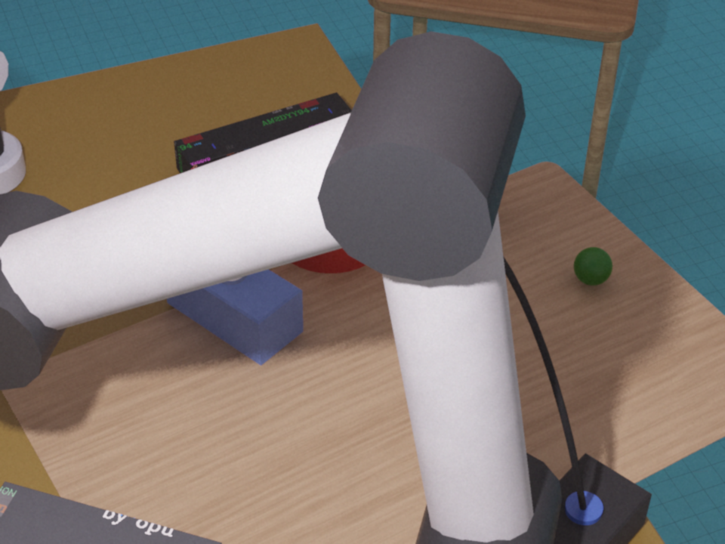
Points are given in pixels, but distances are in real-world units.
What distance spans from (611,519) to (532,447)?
0.416 ft

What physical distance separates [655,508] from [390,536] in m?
1.062

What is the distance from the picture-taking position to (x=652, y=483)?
214.2cm

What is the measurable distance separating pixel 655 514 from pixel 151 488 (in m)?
1.127

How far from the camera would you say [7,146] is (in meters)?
1.448

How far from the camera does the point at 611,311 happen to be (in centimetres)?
133.1

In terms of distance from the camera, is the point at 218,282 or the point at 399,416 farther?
the point at 399,416

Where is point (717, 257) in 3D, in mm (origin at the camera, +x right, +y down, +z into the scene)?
(637, -26, 2511)

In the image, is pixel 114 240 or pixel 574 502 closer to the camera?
pixel 114 240

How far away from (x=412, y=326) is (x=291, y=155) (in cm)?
12.2

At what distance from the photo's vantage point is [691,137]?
9.058 ft

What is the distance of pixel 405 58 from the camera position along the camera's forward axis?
29.61 inches

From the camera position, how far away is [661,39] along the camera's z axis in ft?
9.864

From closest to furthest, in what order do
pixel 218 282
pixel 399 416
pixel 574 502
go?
pixel 218 282, pixel 574 502, pixel 399 416

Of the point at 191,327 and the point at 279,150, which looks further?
the point at 191,327

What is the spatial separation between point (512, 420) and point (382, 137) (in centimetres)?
24.6

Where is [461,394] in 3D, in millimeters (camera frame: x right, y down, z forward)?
(59, 73, 830)

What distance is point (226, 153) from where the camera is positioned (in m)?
1.439

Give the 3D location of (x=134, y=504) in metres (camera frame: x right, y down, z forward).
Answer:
(-0.190, 0.193, 1.162)

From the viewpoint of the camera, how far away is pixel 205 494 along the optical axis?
1170 mm

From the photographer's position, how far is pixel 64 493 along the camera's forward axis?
117.0cm

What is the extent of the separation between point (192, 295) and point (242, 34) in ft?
5.901

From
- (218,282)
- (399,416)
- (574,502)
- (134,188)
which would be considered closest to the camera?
(218,282)
